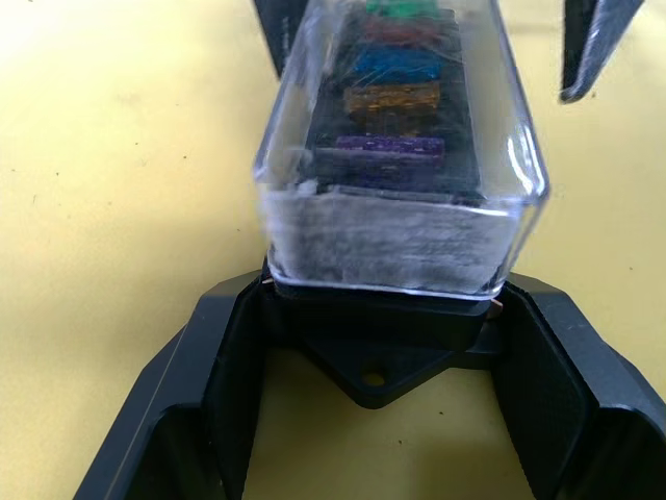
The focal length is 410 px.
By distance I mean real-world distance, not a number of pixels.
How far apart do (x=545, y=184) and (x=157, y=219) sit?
0.323 ft

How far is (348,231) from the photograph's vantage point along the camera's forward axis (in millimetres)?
66

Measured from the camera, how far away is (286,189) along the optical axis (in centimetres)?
6.2

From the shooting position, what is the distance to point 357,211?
6.3cm

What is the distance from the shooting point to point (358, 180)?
62mm

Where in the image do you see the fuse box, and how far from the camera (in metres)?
(390, 238), 0.066 metres

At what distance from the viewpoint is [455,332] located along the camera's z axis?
0.238 ft

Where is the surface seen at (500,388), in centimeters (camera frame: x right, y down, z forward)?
(3.3, 2.7, 8.0)

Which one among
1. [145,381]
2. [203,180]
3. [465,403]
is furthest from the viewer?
[203,180]

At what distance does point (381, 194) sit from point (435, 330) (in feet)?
0.091

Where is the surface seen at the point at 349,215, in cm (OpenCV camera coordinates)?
(0.3, -0.5, 6.4)

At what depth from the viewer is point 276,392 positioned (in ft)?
0.283

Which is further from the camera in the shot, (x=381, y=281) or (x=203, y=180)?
(x=203, y=180)

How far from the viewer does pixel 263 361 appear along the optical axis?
8.6 cm

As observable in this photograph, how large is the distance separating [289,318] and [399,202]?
0.100ft

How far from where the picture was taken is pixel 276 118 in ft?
0.216

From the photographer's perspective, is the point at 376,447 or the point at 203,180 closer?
the point at 376,447

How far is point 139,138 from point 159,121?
0.010 m
